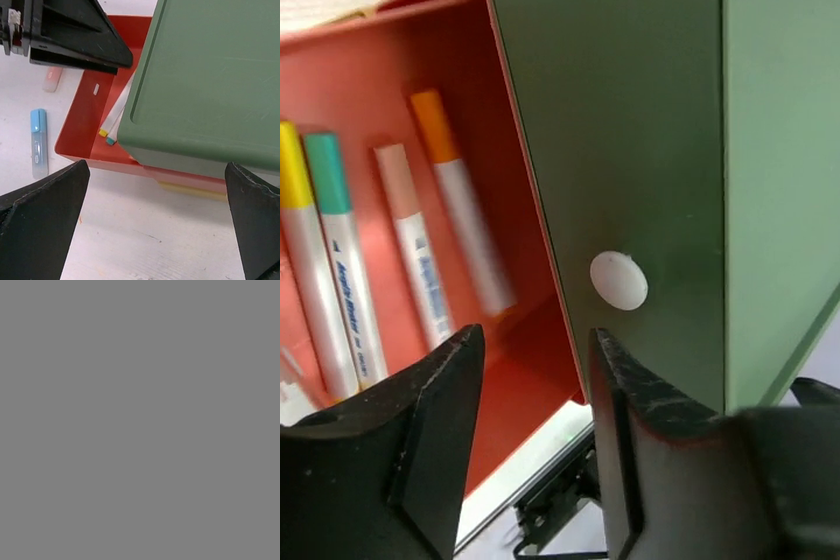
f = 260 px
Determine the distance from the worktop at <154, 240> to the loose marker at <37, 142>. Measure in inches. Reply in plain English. A straight line from the worktop at <154, 240> to the loose marker at <37, 142> would be 9.5 in long.
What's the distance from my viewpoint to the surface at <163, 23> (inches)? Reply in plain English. The range from the camera to the surface at <163, 23> is 7.8 in.
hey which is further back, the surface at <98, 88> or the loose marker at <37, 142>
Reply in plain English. Comparing the surface at <98, 88> with the loose marker at <37, 142>, the object at greater depth is the loose marker at <37, 142>.
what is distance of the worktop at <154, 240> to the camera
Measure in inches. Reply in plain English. The worktop at <154, 240> appears at a camera distance of 13.8 in.
